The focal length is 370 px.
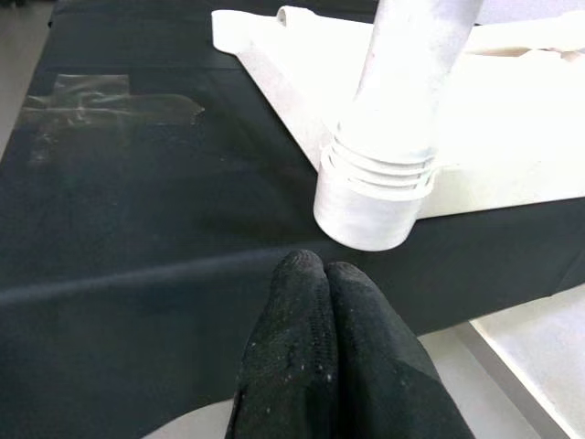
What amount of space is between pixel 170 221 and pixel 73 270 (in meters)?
0.057

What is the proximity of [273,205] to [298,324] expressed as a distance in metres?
0.184

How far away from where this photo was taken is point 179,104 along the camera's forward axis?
338mm

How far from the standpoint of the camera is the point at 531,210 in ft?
0.934

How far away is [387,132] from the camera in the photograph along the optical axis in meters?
0.161

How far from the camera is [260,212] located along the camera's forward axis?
0.783ft

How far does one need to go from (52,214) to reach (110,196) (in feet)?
0.107

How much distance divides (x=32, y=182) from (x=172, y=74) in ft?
0.671

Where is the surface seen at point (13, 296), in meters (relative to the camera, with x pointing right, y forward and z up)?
(-0.130, 0.172, -0.035)

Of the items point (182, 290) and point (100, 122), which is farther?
point (100, 122)

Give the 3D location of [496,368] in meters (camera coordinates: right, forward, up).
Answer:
(0.479, 0.873, -0.347)

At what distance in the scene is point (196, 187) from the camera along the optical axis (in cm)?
25.1

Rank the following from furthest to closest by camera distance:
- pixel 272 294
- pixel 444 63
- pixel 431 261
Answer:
pixel 431 261
pixel 444 63
pixel 272 294

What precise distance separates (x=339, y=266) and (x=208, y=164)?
204mm

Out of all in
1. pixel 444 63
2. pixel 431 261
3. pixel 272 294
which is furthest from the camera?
pixel 431 261

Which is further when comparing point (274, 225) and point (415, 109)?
point (274, 225)

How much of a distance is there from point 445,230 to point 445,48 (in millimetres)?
139

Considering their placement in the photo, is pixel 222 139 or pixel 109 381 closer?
pixel 109 381

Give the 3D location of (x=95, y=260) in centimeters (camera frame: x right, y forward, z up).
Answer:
(-10.3, 19.3, -2.1)

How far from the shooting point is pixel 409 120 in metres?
0.159

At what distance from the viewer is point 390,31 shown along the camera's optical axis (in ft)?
0.472

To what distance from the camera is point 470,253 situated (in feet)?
0.920

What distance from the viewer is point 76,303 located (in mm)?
183
